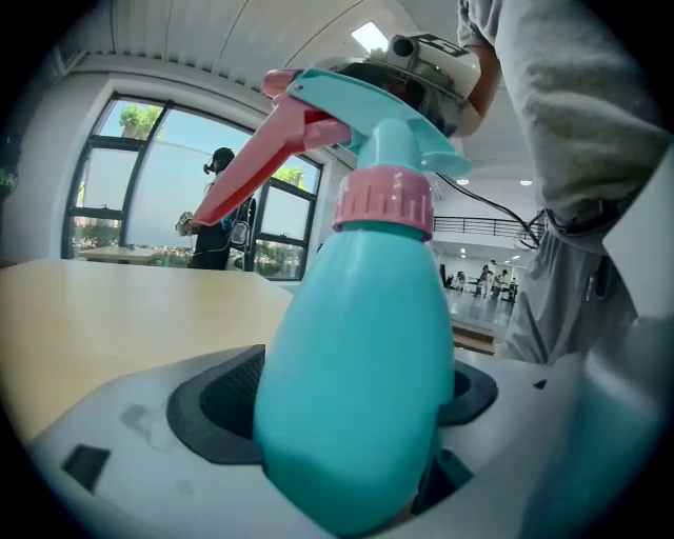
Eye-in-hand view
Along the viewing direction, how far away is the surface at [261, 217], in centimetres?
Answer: The surface at [261, 217] sits 190.8 cm from the camera.
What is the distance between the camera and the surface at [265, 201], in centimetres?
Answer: In this image, the depth of the surface at [265, 201] is roughly 188.6 cm.
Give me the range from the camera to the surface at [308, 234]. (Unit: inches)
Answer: The camera is separated from the surface at [308, 234] by 97.9 in.
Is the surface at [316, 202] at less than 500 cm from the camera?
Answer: Yes.
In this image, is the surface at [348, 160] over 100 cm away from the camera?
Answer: Yes.
